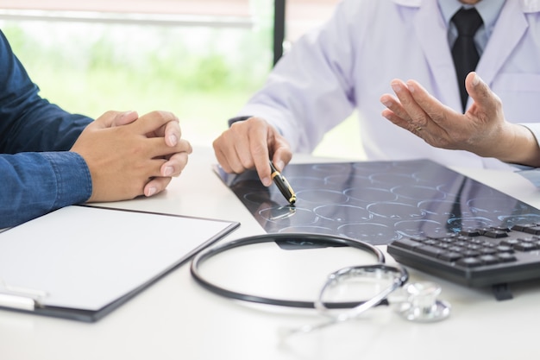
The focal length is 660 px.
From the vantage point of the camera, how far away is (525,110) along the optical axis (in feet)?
5.48

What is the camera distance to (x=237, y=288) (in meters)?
0.67

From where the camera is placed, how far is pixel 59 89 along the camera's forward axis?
21.5 feet

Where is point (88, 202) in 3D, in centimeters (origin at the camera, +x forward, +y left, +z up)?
(99, 27, -3)

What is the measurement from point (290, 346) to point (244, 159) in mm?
653

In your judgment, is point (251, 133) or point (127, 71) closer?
point (251, 133)

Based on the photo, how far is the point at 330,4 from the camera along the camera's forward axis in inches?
135

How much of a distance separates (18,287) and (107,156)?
418 millimetres

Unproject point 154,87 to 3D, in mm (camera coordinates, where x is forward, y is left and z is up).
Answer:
(6730, 1169, 937)

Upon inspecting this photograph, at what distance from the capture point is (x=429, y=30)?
5.66ft

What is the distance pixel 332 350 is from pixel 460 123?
624 millimetres

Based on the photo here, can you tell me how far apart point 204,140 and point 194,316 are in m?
5.86

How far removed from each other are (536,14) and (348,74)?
1.66 feet

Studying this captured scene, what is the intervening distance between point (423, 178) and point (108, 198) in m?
0.58

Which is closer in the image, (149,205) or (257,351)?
(257,351)

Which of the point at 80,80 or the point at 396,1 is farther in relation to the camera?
the point at 80,80

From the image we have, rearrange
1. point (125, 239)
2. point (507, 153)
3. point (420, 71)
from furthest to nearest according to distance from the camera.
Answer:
point (420, 71), point (507, 153), point (125, 239)

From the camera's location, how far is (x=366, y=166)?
1.33 metres

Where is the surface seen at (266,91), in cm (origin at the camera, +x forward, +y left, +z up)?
(171, 1, 23)

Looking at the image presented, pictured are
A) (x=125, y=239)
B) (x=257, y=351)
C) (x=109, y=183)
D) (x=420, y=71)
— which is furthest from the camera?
(x=420, y=71)

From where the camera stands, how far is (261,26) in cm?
456

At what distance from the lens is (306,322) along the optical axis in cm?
59

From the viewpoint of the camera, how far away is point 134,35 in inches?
244
